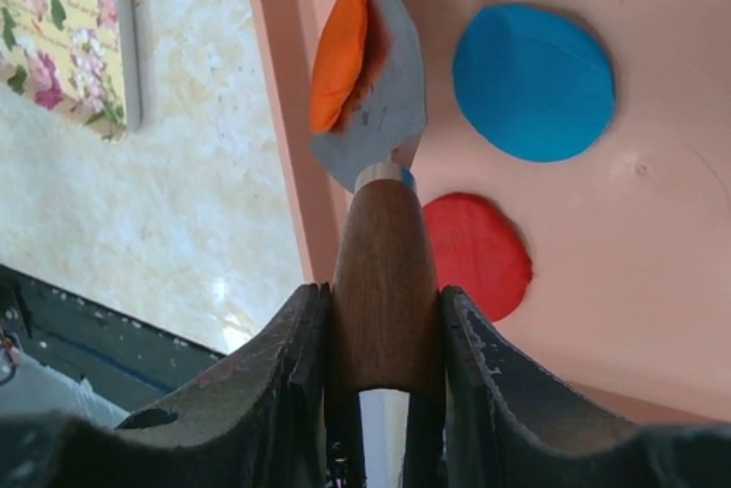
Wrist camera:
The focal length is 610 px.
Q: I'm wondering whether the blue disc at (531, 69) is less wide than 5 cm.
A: nope
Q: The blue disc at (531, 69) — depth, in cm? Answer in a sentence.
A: Along the camera's viewing axis, the blue disc at (531, 69) is 23.1 cm out.
